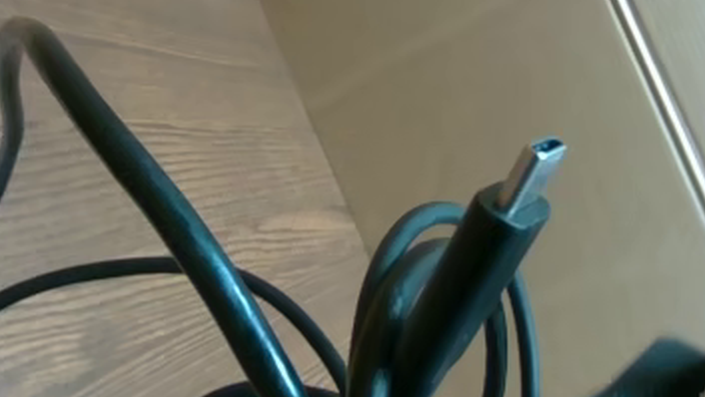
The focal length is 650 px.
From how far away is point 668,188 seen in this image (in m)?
0.79

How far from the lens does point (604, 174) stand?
81.1 cm

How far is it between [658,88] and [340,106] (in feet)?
1.37

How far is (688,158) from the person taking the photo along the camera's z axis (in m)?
0.77

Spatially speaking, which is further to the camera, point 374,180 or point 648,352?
point 374,180

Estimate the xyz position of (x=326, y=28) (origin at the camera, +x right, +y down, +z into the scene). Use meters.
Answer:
(-0.037, -0.241, 0.942)

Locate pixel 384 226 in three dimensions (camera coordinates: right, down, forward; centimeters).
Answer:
(4.6, 4.1, 93.1)

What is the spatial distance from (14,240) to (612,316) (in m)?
0.69

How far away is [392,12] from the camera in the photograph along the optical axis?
899mm

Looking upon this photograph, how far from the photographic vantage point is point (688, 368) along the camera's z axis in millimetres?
218

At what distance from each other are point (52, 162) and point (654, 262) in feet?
2.24

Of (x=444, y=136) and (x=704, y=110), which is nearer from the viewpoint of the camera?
(x=704, y=110)

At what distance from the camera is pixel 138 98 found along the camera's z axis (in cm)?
62.5

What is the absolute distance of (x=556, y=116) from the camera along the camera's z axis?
0.83m

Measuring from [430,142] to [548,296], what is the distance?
259 millimetres

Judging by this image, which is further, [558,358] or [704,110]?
[558,358]

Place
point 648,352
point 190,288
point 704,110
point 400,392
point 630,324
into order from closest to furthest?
point 400,392, point 648,352, point 190,288, point 704,110, point 630,324

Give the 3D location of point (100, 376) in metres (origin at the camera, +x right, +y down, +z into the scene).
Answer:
(-0.178, 0.126, 0.453)

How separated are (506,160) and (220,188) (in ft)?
1.25

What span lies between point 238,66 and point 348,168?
218 mm

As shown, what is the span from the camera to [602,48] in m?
0.80

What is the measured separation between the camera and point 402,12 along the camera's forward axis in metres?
0.89

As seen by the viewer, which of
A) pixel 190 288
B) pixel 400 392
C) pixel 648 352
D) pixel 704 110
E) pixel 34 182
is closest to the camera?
pixel 400 392
